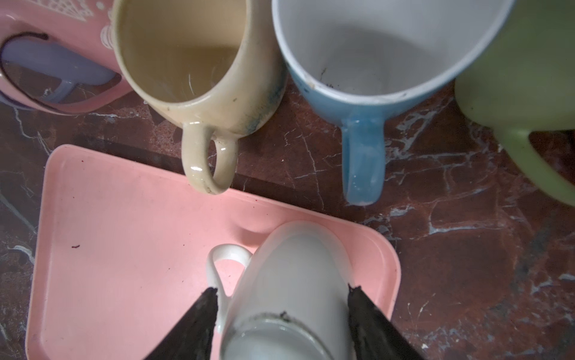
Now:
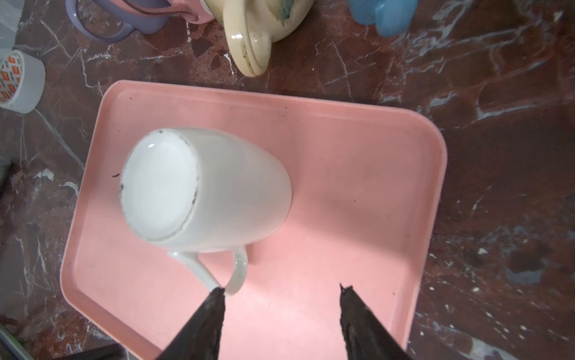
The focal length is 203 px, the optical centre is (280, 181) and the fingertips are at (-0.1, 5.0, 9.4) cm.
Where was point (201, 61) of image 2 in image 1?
[161, 130]
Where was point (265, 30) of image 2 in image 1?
[231, 139]
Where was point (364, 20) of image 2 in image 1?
[333, 123]
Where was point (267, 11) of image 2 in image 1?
[232, 133]
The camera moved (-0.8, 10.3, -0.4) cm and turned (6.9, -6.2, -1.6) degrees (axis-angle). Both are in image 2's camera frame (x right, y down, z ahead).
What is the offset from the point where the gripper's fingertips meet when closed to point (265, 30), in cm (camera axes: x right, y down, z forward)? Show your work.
In image 1: (231, 139)
Lens distortion: small
Corrected for the turn = (231, 139) rotated by (-6.9, 6.2, 1.6) degrees = (255, 164)
Parallax in y = 164 − 30 = 134 px
Pixels from centre = 164 − 181 = -17 px
Depth = (focal length × move down − pixels from centre × move ahead) / parallax = (203 × 10.3 − (-17) × (-0.4)) / 134 = (2090.9 − 6.8) / 134 = 2084.1 / 134 = 15.6 cm
Right of the camera ≈ -1.1 cm
Down from the camera ≈ -10.9 cm
Offset = (right, down, depth) − fingertips = (-1.1, -10.9, 15.6) − (-0.1, 5.0, 9.4) = (-1.0, -15.9, 6.2) cm
Would closing now pinch that exact spot? no
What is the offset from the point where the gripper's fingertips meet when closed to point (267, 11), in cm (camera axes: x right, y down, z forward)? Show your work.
In image 1: (232, 133)
Lens distortion: small
Corrected for the turn = (232, 133) rotated by (-6.9, 6.2, 1.6) degrees = (256, 158)
Parallax in y = 158 − 11 = 147 px
Pixels from centre = 158 − 181 = -23 px
Depth = (focal length × move down − pixels from centre × move ahead) / parallax = (203 × 10.3 − (-23) × (-0.4)) / 147 = (2090.9 − 9.2) / 147 = 2081.7 / 147 = 14.2 cm
Right of the camera ≈ -0.8 cm
Down from the camera ≈ -11.2 cm
Offset = (right, down, depth) − fingertips = (-0.8, -11.2, 14.2) − (-0.1, 5.0, 9.4) = (-0.7, -16.2, 4.8) cm
Would closing now pinch that exact spot? no
